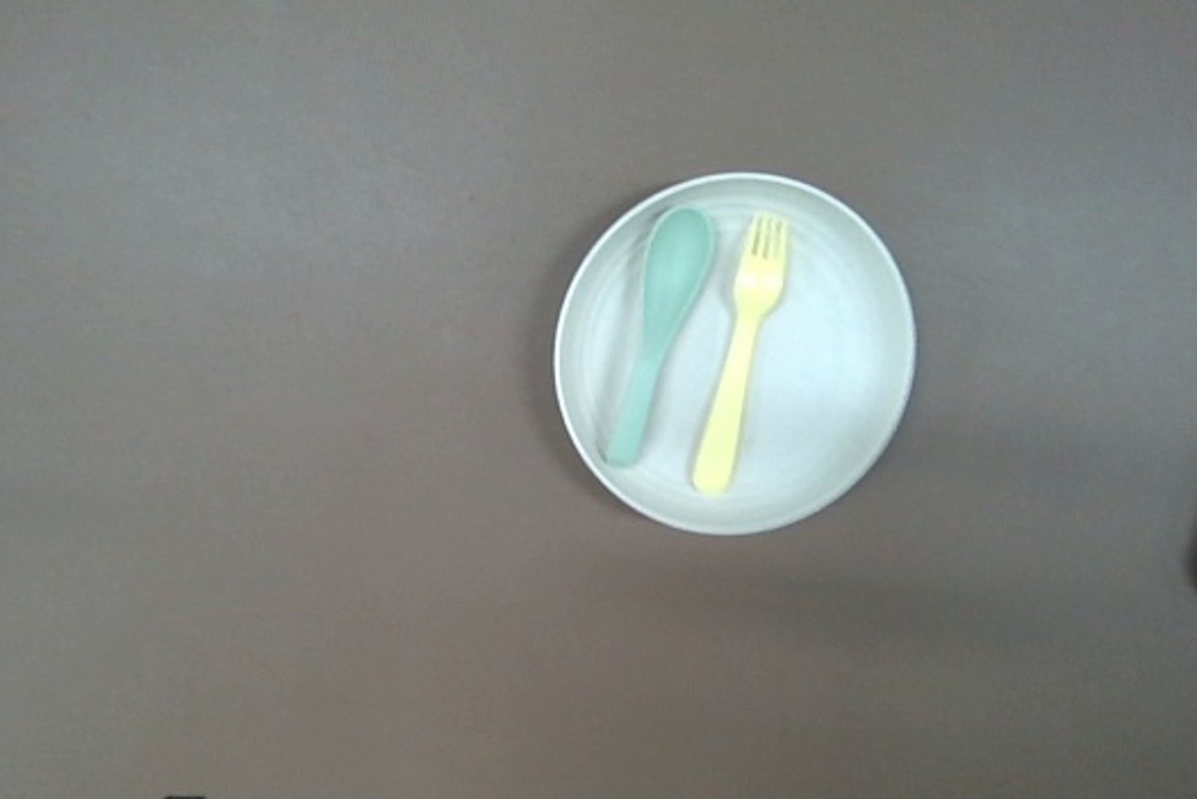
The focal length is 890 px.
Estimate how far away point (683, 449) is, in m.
0.528
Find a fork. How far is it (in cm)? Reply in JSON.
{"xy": [763, 251], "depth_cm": 48.8}
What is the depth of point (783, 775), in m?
0.581
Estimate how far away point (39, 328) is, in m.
0.531
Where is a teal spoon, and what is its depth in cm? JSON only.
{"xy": [683, 240], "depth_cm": 48.3}
